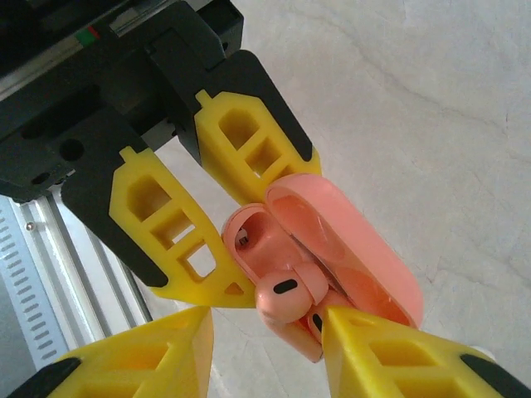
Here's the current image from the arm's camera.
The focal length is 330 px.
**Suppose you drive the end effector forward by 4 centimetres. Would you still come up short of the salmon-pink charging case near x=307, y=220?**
no

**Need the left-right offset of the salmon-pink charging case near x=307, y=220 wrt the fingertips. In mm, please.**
Something like 12 millimetres right.

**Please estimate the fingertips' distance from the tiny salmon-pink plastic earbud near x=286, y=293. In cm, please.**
Looks like 1 centimetre.

